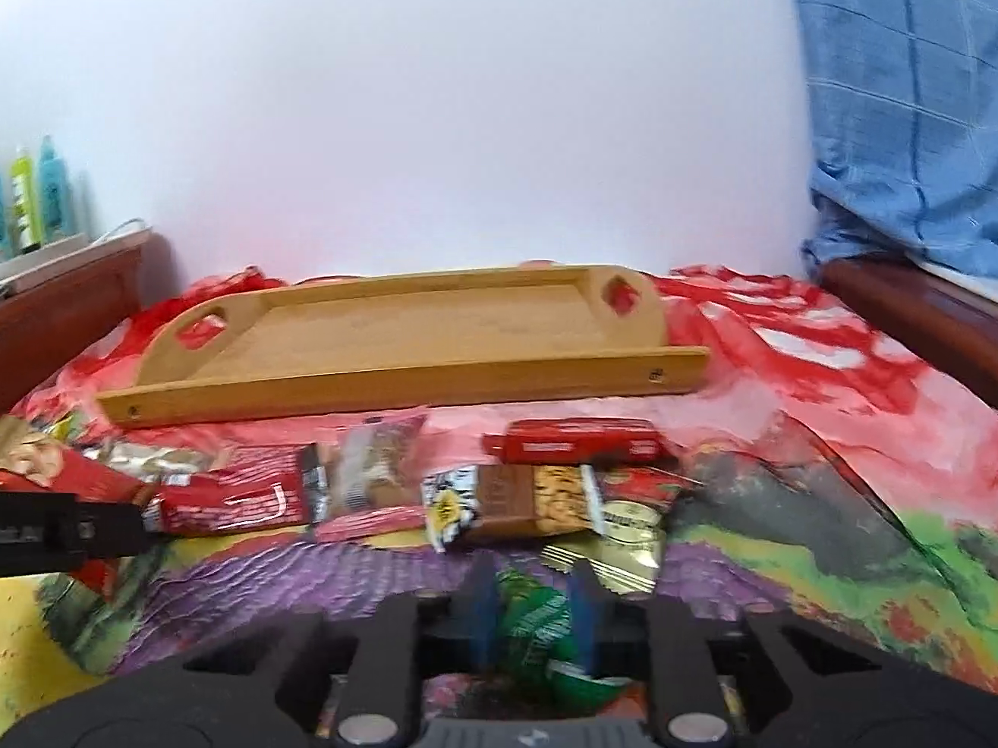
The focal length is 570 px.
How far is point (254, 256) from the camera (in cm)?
72.1
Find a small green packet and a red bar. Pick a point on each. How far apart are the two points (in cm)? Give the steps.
Small green packet: pixel (542, 629), depth ≈ 12.6 cm
Red bar: pixel (579, 438), depth ≈ 24.5 cm
Offset in the image plane ≈ 4.6 cm
Depth offset = 24.5 − 12.6 = 11.9 cm
Straight-line distance = √(offset in the image plane² + depth offset²) = √(4.6² + 11.9²) = 12.8 cm
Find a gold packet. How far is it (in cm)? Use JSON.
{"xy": [630, 545], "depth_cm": 20.3}
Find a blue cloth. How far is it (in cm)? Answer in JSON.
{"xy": [945, 98], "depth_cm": 51.2}
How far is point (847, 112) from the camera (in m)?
0.547
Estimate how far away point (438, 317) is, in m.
0.441
